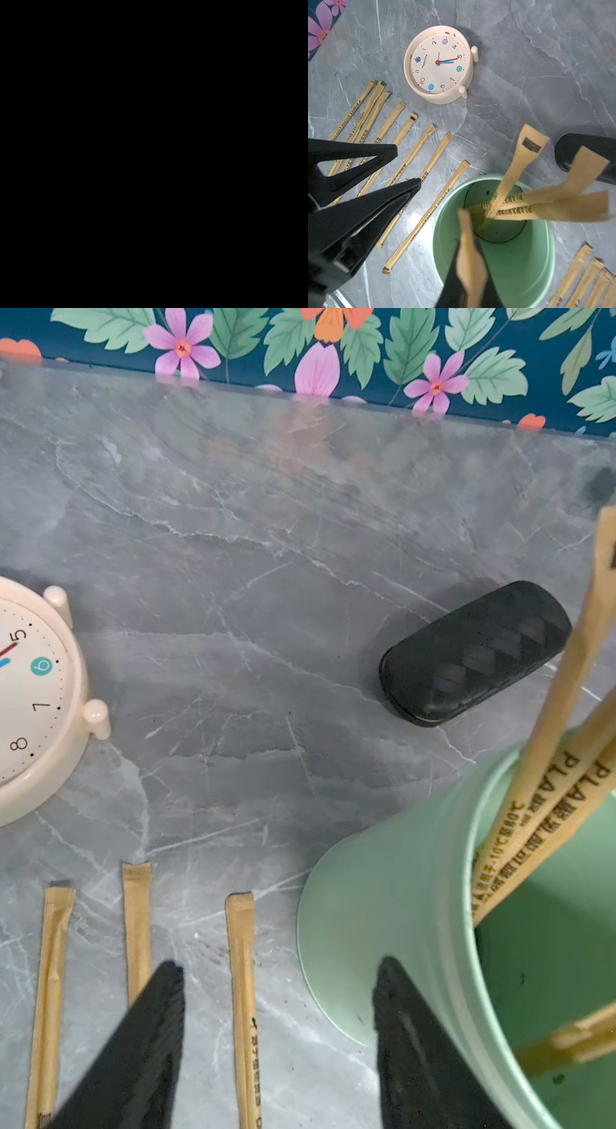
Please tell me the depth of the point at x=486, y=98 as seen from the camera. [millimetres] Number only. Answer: 314
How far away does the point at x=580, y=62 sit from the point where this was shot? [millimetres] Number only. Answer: 289
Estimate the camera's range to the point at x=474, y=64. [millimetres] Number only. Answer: 323
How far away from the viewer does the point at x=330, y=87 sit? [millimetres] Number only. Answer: 384
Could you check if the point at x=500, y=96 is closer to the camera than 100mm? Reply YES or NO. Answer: NO
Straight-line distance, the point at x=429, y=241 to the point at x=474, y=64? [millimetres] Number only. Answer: 315
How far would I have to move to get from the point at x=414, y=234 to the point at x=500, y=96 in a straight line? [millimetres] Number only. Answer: 277
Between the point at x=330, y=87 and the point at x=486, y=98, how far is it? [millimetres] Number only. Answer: 348
